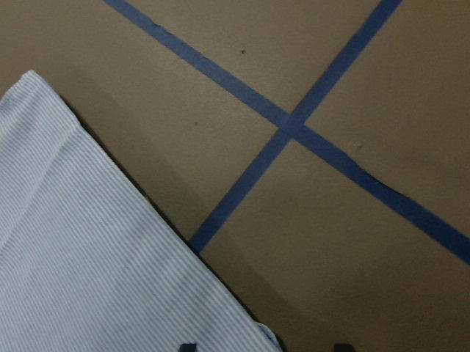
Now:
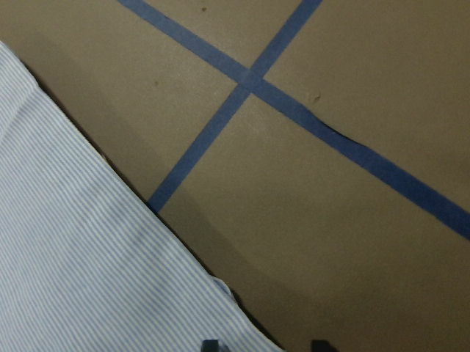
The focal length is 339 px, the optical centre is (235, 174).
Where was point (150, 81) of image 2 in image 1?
[189, 121]
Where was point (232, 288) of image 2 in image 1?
[277, 335]
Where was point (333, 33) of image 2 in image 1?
[374, 82]
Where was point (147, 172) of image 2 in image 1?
[189, 213]
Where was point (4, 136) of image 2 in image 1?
[46, 173]
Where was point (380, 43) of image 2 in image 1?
[421, 94]
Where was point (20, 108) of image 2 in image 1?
[61, 146]
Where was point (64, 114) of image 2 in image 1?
[105, 152]
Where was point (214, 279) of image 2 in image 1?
[259, 326]
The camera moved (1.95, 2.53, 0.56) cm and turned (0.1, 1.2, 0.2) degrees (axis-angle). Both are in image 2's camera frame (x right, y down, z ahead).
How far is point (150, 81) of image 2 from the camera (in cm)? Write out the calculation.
Match in image 1: (189, 121)
Lens distortion: small
Corrected for the turn = (189, 121) rotated by (-0.1, -1.2, -0.2) degrees = (182, 122)
Disparity in y = 122 - 81 = 41 px
Pixels from centre = 122 - 174 = -52 px
Depth = (focal length * move down - pixels from centre * move ahead) / disparity = (339 * 2.53 - (-52) * 0.56) / 41 = (857.67 - (-29.12)) / 41 = 886.79 / 41 = 21.6 cm
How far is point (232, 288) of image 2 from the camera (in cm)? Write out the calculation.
Match in image 1: (277, 335)
Lens distortion: small
Corrected for the turn = (277, 335) rotated by (-0.1, -1.2, -0.2) degrees = (270, 335)
Disparity in y = 335 - 288 = 47 px
Pixels from centre = 335 - 174 = 161 px
Depth = (focal length * move down - pixels from centre * move ahead) / disparity = (339 * 2.53 - 161 * 0.56) / 47 = (857.67 - 90.16) / 47 = 767.51 / 47 = 16.3 cm
